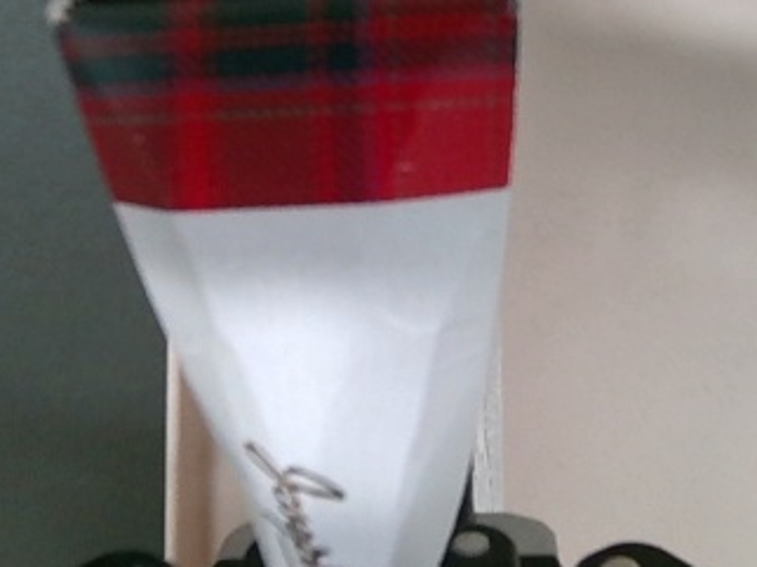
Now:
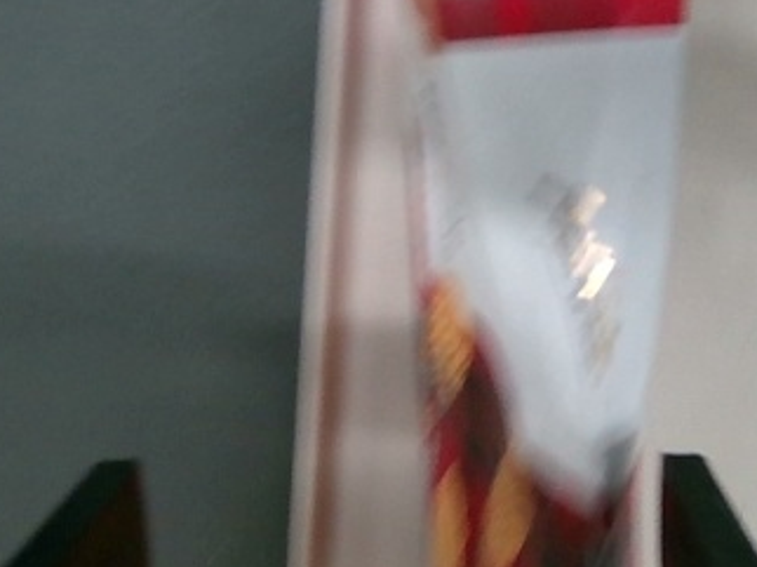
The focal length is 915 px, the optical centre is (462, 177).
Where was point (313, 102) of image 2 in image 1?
hidden
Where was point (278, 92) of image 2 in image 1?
hidden
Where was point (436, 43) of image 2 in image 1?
moved
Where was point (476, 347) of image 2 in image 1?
moved
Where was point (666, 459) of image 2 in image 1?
on the gripper
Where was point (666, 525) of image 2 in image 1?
on the gripper
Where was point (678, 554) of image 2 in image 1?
on the gripper
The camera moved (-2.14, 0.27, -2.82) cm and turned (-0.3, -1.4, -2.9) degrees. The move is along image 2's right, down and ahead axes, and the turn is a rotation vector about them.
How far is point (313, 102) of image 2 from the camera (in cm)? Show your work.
Same point in image 1: hidden, so can't triangulate
Depth by eye ≈ 23.5 cm
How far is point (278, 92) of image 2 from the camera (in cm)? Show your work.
Same point in image 1: hidden, so can't triangulate
Depth by eye ≈ 23.4 cm
